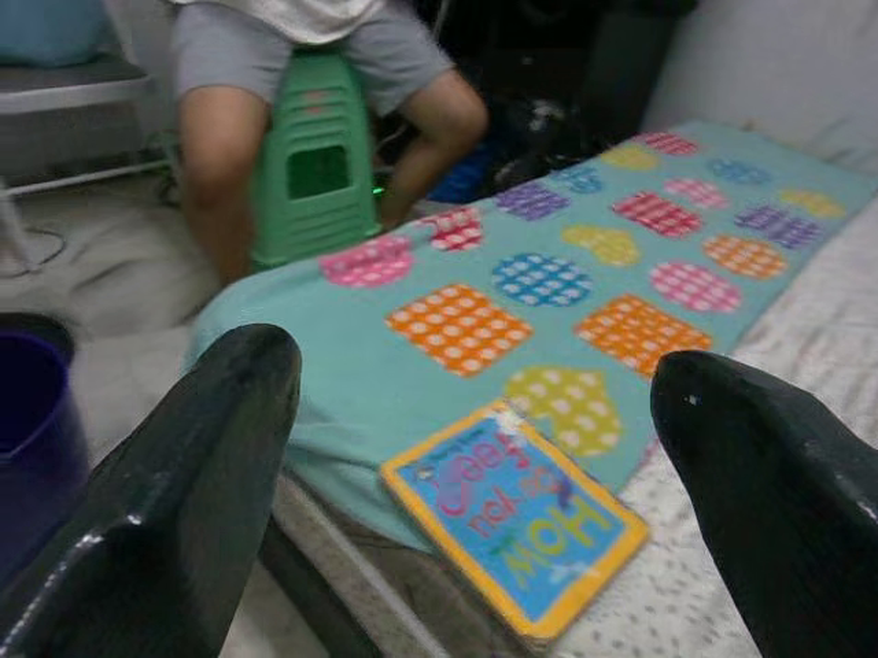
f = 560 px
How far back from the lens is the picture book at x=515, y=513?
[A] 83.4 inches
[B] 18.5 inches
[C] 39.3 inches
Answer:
[B]
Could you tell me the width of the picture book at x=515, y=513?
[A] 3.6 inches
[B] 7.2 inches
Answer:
[B]
